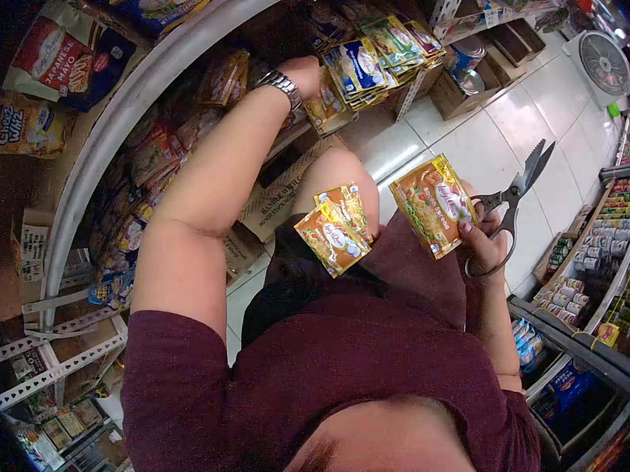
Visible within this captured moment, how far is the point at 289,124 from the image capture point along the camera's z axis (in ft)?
1.333

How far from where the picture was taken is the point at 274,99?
24.3 centimetres

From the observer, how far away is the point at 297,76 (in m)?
0.271

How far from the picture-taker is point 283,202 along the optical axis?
0.569 m

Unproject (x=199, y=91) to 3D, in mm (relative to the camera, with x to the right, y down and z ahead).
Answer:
(-190, -234, 309)

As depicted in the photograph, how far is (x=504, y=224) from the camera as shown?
0.685 feet

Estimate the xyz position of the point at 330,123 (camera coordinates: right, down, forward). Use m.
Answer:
(0.030, -0.216, 0.428)

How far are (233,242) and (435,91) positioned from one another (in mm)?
972

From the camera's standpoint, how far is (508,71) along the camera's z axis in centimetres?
81.2

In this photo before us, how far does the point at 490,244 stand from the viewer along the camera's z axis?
0.734ft

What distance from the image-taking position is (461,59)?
1.757 feet

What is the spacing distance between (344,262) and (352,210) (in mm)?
87

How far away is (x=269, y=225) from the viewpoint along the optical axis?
22.99 inches

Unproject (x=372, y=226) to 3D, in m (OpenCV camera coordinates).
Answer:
(0.108, -0.018, 0.443)
